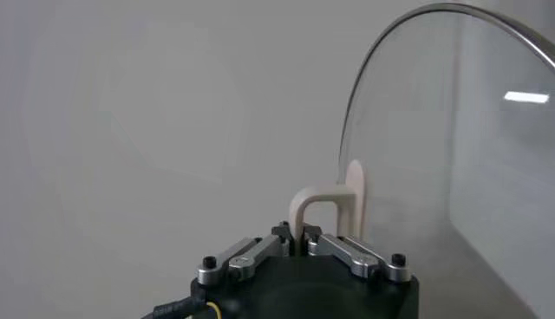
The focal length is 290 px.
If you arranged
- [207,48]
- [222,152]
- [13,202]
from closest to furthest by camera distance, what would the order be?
[207,48]
[222,152]
[13,202]

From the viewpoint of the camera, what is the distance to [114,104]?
25.68 inches

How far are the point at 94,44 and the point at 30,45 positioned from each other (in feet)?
0.515

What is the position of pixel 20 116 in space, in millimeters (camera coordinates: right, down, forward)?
(-639, -112, 693)

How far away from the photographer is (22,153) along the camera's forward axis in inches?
28.54

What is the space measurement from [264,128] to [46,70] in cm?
52.3

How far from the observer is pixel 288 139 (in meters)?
0.628

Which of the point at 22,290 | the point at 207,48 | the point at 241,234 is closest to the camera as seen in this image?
the point at 207,48

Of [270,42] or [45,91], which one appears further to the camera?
[45,91]

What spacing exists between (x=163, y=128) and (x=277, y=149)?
0.887 ft

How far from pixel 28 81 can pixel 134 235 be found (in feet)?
1.460

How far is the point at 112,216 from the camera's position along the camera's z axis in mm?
747

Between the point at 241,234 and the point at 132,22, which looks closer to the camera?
the point at 132,22

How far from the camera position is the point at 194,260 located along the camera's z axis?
75.6 cm

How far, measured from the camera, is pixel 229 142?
64.9 cm

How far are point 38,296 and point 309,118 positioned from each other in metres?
0.992

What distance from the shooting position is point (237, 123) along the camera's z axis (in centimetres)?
63.3

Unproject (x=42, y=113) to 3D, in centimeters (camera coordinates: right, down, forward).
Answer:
(-57.9, -11.7, 68.4)

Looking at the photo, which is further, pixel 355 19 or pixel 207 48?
pixel 207 48

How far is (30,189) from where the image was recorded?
2.479 ft

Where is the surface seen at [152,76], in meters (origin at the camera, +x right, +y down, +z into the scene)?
(-0.281, -0.188, 0.622)

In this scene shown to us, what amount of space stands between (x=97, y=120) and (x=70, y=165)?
0.506 ft

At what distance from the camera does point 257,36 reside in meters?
0.575
